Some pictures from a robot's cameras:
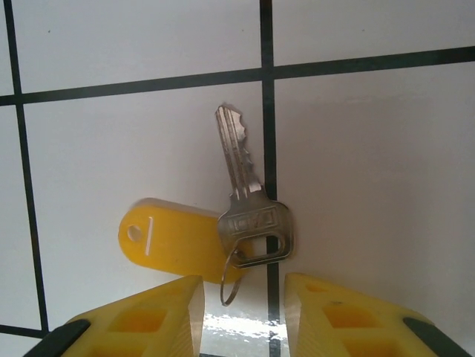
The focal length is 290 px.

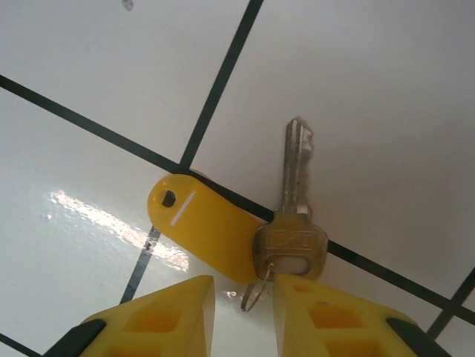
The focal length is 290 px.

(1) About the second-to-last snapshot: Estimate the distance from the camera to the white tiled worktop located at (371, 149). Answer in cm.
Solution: 8.7 cm
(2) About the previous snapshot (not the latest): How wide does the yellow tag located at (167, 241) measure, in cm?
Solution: 2.3 cm
